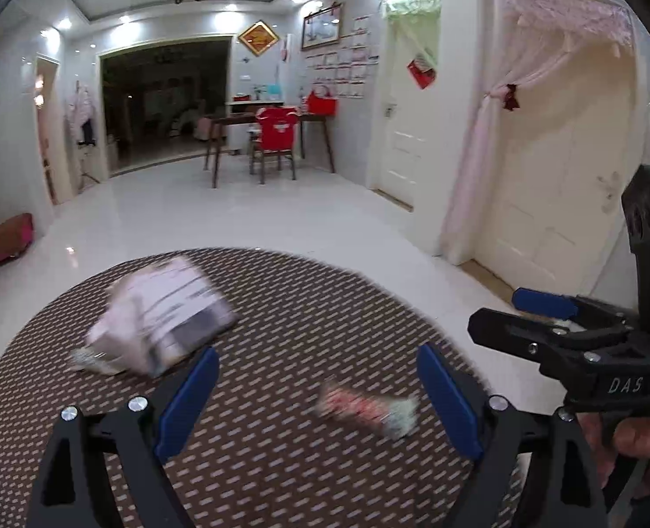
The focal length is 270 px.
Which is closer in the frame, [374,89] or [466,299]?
[466,299]

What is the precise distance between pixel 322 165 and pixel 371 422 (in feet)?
11.689

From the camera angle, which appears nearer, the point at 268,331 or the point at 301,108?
the point at 268,331

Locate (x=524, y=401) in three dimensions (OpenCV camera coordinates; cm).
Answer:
(91.2, 60.8, 87.1)

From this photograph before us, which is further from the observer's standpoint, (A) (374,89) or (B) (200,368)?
(A) (374,89)

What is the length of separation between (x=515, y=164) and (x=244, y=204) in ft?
7.067

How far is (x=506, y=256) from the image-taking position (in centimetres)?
158.6

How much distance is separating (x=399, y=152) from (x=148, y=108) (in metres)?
4.439

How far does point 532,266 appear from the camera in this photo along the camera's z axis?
142.7 centimetres

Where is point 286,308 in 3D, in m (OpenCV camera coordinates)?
(-0.037, 0.044, 0.263)

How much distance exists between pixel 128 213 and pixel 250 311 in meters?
2.628

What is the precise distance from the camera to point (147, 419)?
0.059 meters

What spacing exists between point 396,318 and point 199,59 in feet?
17.620

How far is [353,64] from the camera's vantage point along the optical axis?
95.15 inches

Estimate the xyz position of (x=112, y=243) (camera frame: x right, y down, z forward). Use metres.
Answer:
(-1.639, -0.176, 1.632)

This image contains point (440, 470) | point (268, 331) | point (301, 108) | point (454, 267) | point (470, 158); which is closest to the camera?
point (440, 470)

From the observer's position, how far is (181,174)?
3.051 meters

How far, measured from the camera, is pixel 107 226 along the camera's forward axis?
6.092 feet

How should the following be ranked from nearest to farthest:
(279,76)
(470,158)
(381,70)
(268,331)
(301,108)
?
(268,331)
(470,158)
(381,70)
(301,108)
(279,76)

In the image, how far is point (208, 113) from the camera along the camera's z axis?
4.101 m

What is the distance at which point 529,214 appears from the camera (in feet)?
4.517

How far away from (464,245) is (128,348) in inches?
74.04

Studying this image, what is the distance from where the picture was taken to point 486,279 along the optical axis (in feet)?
5.437
